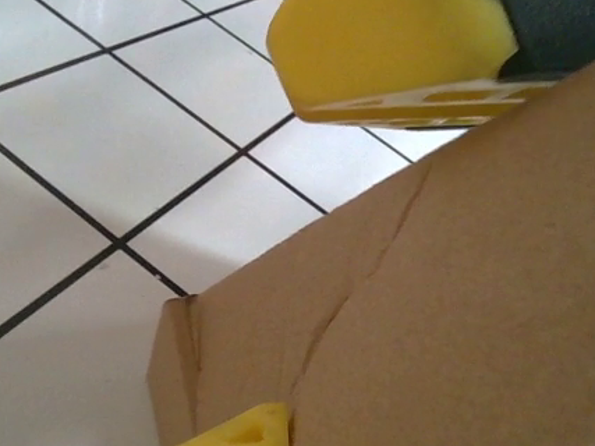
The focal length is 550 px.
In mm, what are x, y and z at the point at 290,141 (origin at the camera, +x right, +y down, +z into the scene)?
(-4, -48, 330)

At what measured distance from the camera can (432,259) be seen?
0.063 m

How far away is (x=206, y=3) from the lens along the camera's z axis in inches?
15.82

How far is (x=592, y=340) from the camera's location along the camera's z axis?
0.045 metres

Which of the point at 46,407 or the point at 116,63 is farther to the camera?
the point at 116,63

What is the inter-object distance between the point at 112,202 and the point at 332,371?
0.192 metres

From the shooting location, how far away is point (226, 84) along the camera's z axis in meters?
0.342

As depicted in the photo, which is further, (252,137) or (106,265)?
(252,137)

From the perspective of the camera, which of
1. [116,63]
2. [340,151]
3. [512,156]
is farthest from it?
[340,151]

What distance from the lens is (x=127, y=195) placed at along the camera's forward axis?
0.248 metres

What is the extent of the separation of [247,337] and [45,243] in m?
0.130

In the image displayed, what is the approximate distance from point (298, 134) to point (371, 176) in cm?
5.1

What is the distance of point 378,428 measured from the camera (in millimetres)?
62

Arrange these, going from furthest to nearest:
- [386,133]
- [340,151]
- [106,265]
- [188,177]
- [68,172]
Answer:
[386,133]
[340,151]
[188,177]
[68,172]
[106,265]

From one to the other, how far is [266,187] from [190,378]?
0.162 m

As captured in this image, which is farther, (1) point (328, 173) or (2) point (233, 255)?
(1) point (328, 173)

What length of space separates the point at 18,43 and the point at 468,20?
11.18 inches

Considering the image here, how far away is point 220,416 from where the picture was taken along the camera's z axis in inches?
4.86

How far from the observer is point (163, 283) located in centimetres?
22.5

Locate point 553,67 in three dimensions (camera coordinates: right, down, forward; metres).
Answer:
(0.031, -0.019, 0.068)

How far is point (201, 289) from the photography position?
0.230m

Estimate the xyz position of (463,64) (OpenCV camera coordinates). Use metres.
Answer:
(0.020, -0.020, 0.069)
